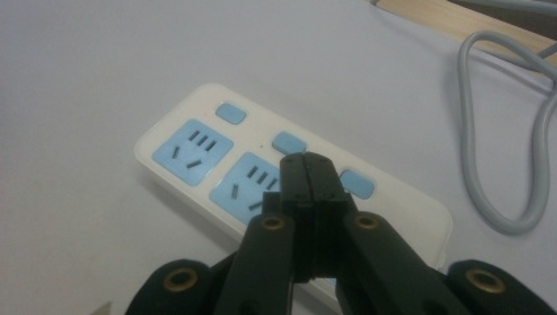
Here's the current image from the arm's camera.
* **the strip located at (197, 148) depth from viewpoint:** 6.3 inches
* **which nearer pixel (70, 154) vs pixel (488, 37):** pixel (70, 154)
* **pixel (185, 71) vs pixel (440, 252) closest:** pixel (440, 252)
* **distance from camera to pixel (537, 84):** 9.0 inches
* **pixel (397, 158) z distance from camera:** 7.6 inches
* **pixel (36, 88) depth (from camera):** 8.8 inches
